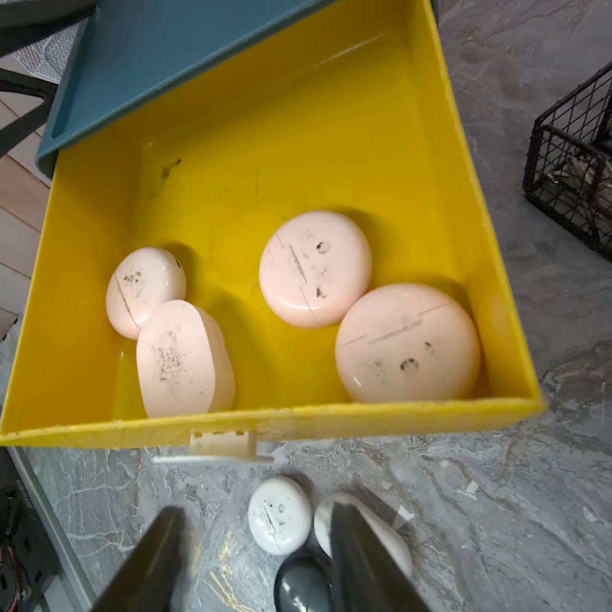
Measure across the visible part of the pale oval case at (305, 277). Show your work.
Real size ≈ 5.0 cm
Edge pixels: (275, 313), (353, 222)
Size in the image = √((353 − 275)² + (313 − 222)²) = 120 px
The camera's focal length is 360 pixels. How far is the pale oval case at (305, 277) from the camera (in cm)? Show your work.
Distance from the camera = focal length × real size ÷ size in the image = 360 × 5.0 ÷ 120 = 15.0 cm
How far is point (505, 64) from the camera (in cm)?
34.7
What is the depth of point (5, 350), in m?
0.539
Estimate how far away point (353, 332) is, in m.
0.140
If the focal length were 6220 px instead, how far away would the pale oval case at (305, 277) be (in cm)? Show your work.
Distance from the camera = focal length × real size ÷ size in the image = 6220 × 5.0 ÷ 120 = 259.2 cm
